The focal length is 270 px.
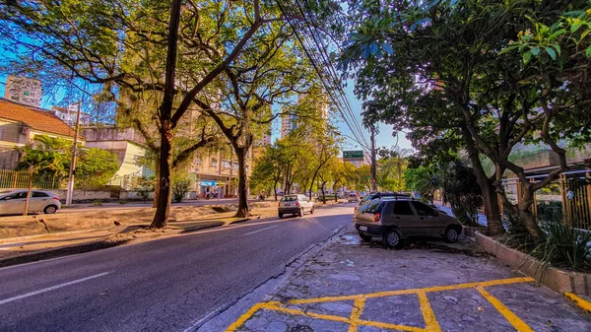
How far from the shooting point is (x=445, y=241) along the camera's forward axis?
973cm

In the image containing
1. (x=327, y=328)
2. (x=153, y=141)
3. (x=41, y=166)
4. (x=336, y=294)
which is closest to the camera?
(x=327, y=328)

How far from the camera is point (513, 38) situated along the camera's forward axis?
5938 mm

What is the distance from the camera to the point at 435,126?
9055mm

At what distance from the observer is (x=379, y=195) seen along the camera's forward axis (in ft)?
49.3

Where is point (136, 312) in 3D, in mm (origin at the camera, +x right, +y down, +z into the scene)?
(-2314, 2135, 3961)

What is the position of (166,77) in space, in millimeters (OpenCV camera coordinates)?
(-5417, -3736, 11477)

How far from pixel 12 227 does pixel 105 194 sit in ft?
78.9

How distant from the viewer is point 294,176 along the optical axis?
4294cm

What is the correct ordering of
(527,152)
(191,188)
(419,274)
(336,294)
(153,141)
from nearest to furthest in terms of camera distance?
(336,294) → (419,274) → (527,152) → (153,141) → (191,188)

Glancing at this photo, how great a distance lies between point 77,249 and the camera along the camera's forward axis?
334 inches

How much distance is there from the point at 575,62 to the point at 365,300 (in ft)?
18.6

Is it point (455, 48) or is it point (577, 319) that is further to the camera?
point (455, 48)

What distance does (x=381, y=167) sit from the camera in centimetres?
5100

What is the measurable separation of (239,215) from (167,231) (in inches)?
284

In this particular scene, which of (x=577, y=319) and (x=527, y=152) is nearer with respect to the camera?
(x=577, y=319)

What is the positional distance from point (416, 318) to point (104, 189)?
37.4 m

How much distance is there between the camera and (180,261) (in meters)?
6.94

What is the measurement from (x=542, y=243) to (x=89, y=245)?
12304 mm

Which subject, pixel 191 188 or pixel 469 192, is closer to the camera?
pixel 469 192

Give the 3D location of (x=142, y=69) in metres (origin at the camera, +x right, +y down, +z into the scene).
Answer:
(-7.18, -4.53, 12.77)

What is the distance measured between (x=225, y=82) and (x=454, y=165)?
13.1 m

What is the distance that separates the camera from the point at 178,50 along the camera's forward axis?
12617 mm
